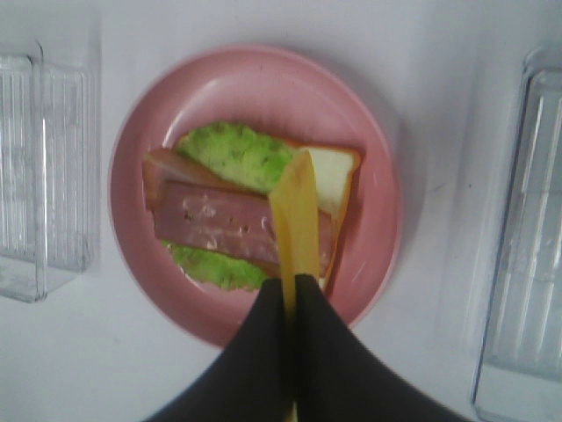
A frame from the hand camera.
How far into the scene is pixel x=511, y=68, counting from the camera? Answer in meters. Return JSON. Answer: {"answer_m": 0.253}
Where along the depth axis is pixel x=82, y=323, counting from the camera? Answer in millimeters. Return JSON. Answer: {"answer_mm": 380}
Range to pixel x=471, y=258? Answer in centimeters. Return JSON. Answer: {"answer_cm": 27.2}
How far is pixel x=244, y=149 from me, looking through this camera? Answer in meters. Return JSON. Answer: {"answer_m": 0.282}
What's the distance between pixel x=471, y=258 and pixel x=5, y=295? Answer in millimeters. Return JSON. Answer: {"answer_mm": 329}
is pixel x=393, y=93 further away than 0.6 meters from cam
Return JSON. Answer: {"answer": false}
